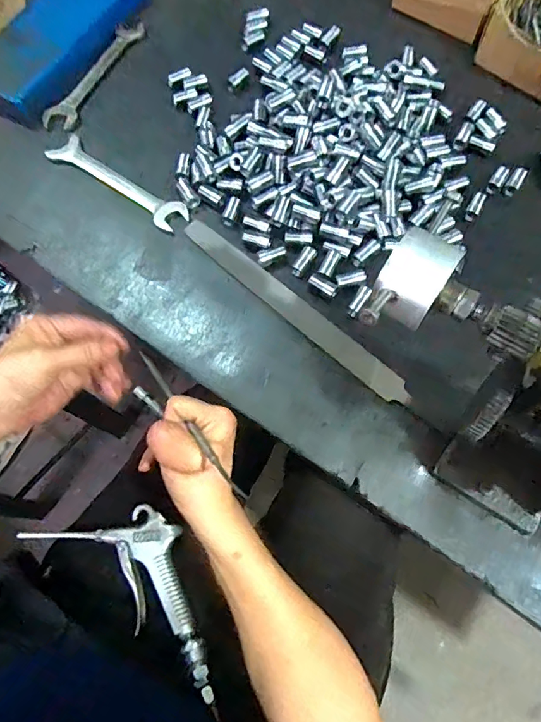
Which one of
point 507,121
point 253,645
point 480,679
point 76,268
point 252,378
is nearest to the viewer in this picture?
point 253,645

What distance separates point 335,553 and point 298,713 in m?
0.111

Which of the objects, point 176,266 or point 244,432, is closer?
point 176,266

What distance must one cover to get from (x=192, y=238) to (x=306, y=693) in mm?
384

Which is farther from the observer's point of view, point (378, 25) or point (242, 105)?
point (378, 25)

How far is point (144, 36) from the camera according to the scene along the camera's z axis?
1.813ft

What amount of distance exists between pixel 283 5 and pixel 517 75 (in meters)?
0.289

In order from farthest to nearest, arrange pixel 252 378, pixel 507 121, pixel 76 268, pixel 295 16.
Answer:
pixel 295 16 > pixel 507 121 > pixel 76 268 > pixel 252 378

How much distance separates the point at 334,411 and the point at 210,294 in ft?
0.510

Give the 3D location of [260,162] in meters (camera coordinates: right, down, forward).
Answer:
(-0.009, -0.191, 0.449)

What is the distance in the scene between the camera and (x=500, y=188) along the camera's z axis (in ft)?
1.494

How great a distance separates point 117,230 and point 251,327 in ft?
0.550

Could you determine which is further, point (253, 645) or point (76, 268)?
point (76, 268)

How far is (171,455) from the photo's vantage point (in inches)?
13.81

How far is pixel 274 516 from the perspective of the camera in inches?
17.15

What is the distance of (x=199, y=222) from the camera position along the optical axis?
455mm

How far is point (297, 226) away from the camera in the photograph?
43.8 centimetres

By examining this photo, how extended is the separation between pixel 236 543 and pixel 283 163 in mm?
340

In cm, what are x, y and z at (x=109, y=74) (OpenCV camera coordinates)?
(-18.3, -32.5, 52.8)

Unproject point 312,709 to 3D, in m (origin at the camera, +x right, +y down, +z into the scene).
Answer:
(0.029, 0.240, 0.321)

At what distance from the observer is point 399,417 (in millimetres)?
378

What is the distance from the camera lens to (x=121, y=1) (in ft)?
1.739

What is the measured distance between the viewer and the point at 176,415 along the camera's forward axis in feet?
1.189
